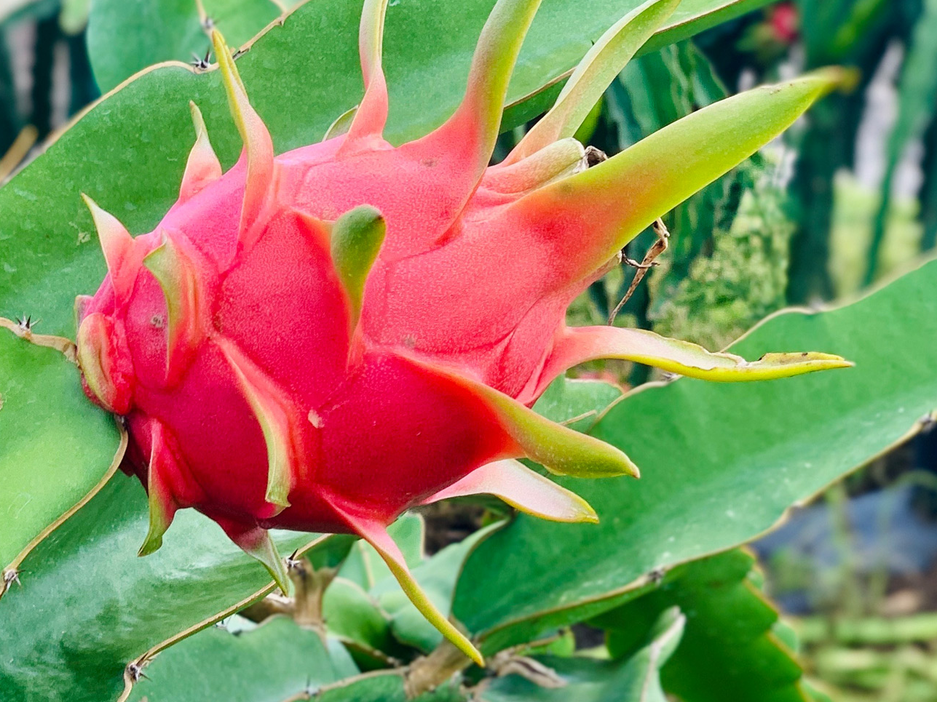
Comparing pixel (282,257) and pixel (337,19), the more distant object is pixel (337,19).
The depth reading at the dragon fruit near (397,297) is 12.1in.
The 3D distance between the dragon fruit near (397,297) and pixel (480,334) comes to 0.7in.
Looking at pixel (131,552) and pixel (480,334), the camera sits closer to pixel (480,334).
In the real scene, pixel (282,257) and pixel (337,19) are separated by 6.0in, point to point.
